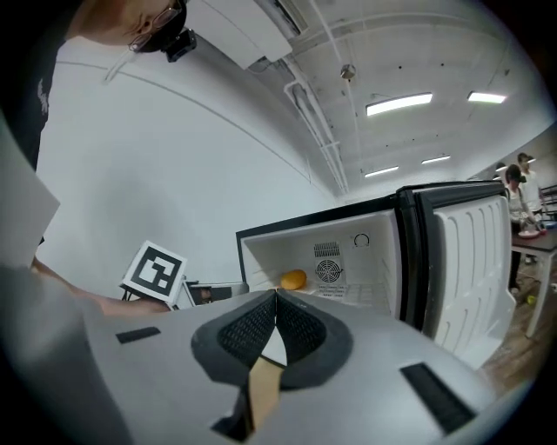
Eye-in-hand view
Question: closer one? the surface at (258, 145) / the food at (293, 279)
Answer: Should be the food at (293, 279).

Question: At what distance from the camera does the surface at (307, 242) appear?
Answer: Looks like 45.7 centimetres.

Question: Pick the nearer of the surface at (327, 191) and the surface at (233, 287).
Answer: Going with the surface at (233, 287).

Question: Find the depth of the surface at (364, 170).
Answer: About 356.0 centimetres.

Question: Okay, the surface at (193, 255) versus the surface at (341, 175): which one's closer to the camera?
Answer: The surface at (193, 255) is closer.

